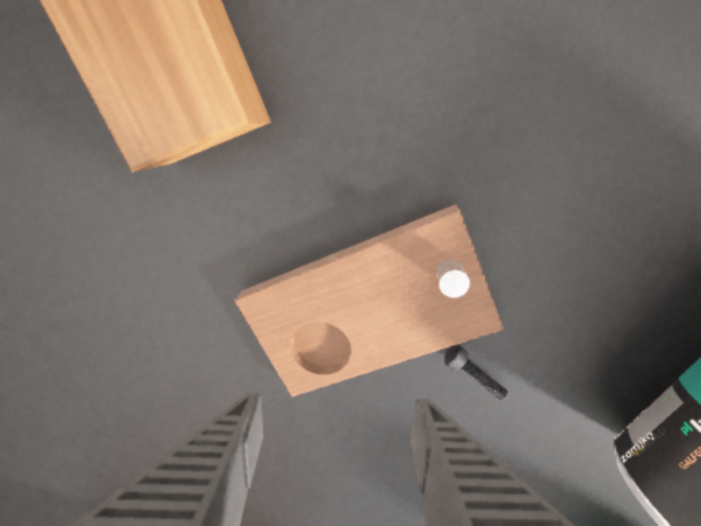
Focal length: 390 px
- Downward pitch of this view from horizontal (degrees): 68
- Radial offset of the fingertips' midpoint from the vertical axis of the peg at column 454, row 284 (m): 0.051
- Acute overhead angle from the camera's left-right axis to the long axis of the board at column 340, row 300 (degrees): 25
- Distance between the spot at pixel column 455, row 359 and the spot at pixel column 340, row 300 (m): 0.058
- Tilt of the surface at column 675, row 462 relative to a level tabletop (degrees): 78
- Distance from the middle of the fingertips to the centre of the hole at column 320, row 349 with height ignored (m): 0.018
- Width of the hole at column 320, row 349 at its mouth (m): 0.029
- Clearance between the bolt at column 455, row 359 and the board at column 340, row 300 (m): 0.005
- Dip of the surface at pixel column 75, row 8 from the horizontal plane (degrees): 0
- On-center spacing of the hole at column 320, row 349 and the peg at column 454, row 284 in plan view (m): 0.069
